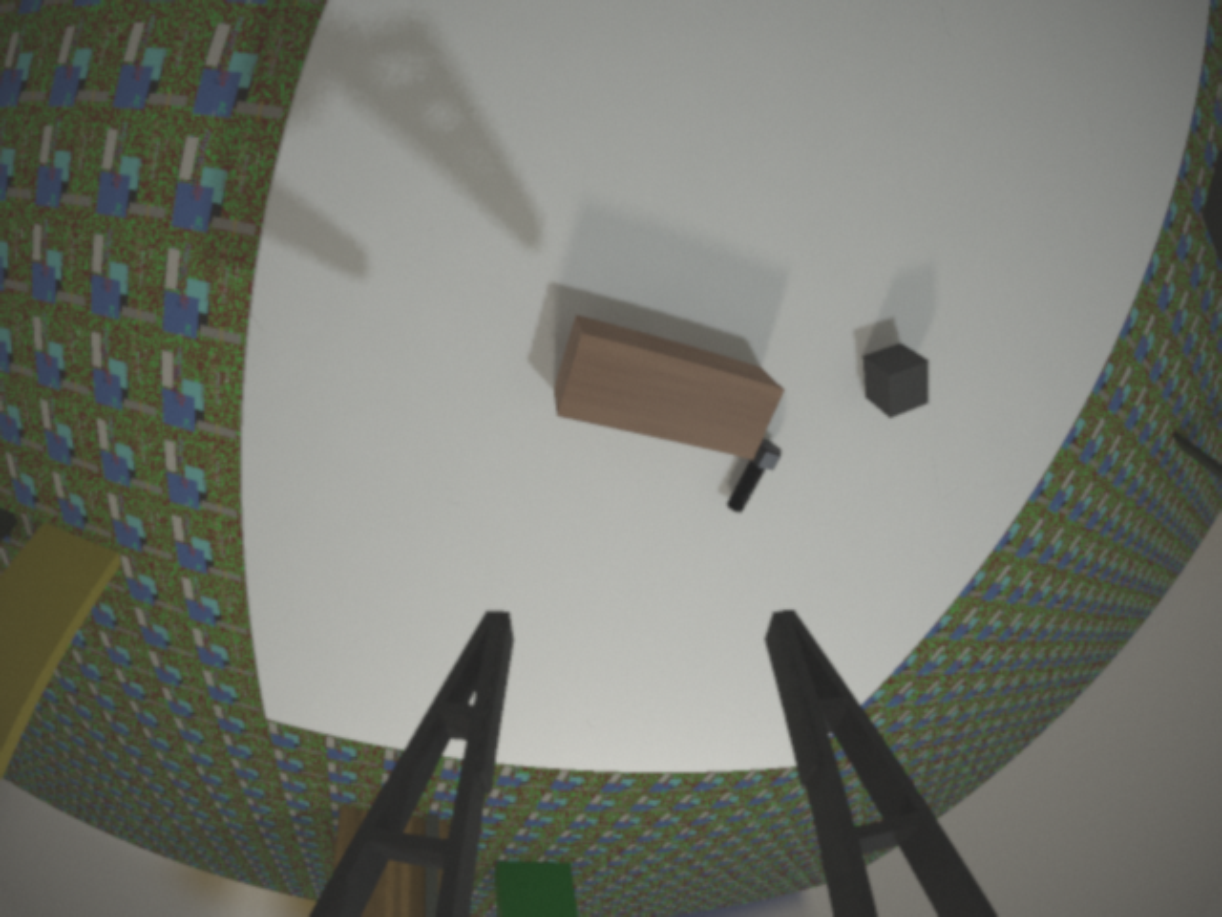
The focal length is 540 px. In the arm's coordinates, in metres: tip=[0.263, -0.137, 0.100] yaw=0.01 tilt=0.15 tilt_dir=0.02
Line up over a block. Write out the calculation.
Block: pixel (663, 388)
Going straight down, the gripper lands at: (585, 406)
Gap right in the picture ≈ 0.027 m
Gap up in the picture ≈ 0.019 m
Picture right, in the arm's axes = (cos(yaw), sin(yaw)) = (cos(0.01), sin(0.01)) = (1.000, 0.010)
Picture up, in the arm's axes = (-sin(yaw), cos(yaw)) = (-0.010, 1.000)
Move = gap right · picture right + gap up · picture up = 0.027 · (1.000, 0.010) + 0.019 · (-0.010, 1.000) = (0.027, 0.019) m
Target = tip + move = (0.263, -0.137) + (0.027, 0.019) = (0.290, -0.118) m
Distance to move = √(0.027² + 0.019²) = 0.033 m
Lined up before moving (within 0.02 m)? 0.033 ≥ 0.02, so no
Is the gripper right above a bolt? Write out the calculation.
Bolt: pixel (753, 474)
Going straight down, the gripper lands at: (585, 406)
Gap right in the picture ≈ 0.080 m
Gap up in the picture ≈ -0.035 m
Picture right, in the arm's axes = (cos(yaw), sin(yaw)) = (cos(0.01), sin(0.01)) = (1.000, 0.010)
Picture up, in the arm's axes = (-sin(yaw), cos(yaw)) = (-0.010, 1.000)
Move = gap right · picture right + gap up · picture up = 0.080 · (1.000, 0.010) + (-0.035) · (-0.010, 1.000) = (0.080, -0.034) m
Target = tip + move = (0.263, -0.137) + (0.080, -0.034) = (0.343, -0.171) m
Distance to move = √(0.080² + (-0.034)²) = 0.087 m
Lined up (within 0.02 m)? 0.087 ≥ 0.02, so no
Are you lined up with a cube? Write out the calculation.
Cube: pixel (896, 379)
Going straight down, the gripper lands at: (585, 406)
Gap right in the picture ≈ 0.141 m
Gap up in the picture ≈ 0.021 m
Picture right, in the arm's axes = (cos(yaw), sin(yaw)) = (cos(0.01), sin(0.01)) = (1.000, 0.010)
Picture up, in the arm's axes = (-sin(yaw), cos(yaw)) = (-0.010, 1.000)
Move = gap right · picture right + gap up · picture up = 0.141 · (1.000, 0.010) + 0.021 · (-0.010, 1.000) = (0.141, 0.022) m
Target = tip + move = (0.263, -0.137) + (0.141, 0.022) = (0.404, -0.115) m
Distance to move = √(0.141² + 0.022²) = 0.143 m
Lined up (within 0.02 m)? 0.143 ≥ 0.02, so no
